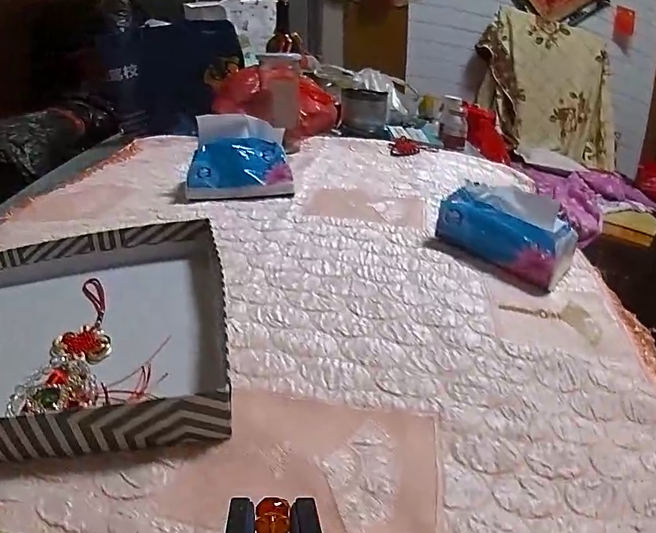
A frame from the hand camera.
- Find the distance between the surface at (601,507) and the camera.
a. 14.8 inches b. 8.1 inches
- b. 8.1 inches
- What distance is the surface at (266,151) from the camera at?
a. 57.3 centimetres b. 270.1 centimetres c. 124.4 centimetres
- a. 57.3 centimetres
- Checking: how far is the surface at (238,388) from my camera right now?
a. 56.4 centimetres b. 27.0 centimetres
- b. 27.0 centimetres
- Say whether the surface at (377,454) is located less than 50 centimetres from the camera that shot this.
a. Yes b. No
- a. Yes
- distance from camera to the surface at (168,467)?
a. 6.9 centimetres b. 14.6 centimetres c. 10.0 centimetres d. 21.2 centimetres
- d. 21.2 centimetres
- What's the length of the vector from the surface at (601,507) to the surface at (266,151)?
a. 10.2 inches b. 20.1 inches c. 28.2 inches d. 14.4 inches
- b. 20.1 inches
